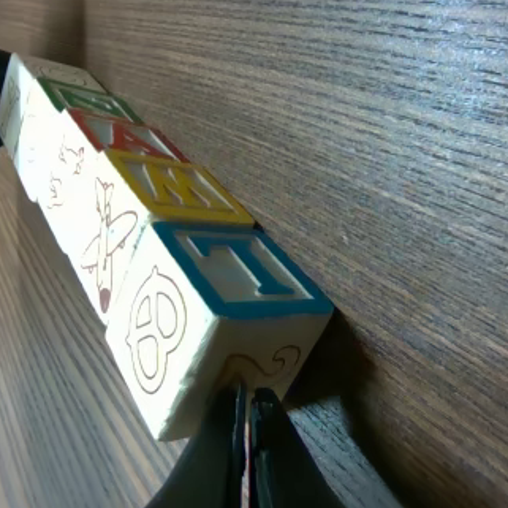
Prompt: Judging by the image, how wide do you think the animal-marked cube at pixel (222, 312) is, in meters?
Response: 0.042 m

